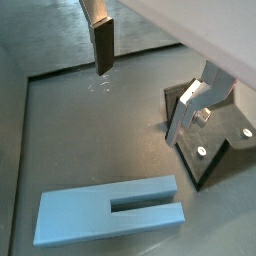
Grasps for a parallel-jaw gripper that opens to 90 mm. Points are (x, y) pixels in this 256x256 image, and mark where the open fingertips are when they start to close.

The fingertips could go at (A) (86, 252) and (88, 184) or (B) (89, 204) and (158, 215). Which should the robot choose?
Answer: A

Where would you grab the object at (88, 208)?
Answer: [[109, 177], [112, 254]]

